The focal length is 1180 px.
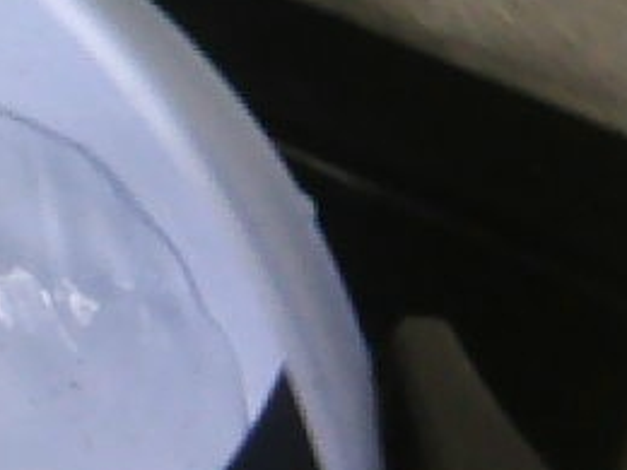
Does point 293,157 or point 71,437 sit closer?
point 71,437

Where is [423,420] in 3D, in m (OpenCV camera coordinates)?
(0.009, 0.014, 0.095)

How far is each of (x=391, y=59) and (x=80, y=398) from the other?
0.744 ft

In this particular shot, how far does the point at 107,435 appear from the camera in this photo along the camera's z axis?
0.499 ft

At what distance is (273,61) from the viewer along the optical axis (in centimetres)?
36.6

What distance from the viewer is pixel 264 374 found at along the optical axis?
5.63 inches

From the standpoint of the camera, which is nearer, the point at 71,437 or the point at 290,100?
the point at 71,437

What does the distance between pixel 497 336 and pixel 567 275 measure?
2.6 centimetres

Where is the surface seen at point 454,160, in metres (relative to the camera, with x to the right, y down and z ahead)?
(0.042, -0.022, 0.348)

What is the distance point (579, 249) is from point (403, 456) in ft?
0.823

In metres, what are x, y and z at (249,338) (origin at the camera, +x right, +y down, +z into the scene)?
(-0.007, 0.012, 0.143)

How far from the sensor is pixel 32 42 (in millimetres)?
136

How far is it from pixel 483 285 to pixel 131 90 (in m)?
0.218

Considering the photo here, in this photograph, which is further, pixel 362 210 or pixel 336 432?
pixel 362 210

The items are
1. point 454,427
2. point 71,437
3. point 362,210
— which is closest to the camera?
point 454,427

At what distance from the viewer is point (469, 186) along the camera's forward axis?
0.345m

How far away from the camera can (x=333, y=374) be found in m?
0.103

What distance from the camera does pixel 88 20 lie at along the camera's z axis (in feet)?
0.427

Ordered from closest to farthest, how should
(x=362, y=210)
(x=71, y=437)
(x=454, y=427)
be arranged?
(x=454, y=427) < (x=71, y=437) < (x=362, y=210)

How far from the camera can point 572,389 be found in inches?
12.88

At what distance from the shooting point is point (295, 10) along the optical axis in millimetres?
369

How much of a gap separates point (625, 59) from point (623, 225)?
5.4 cm
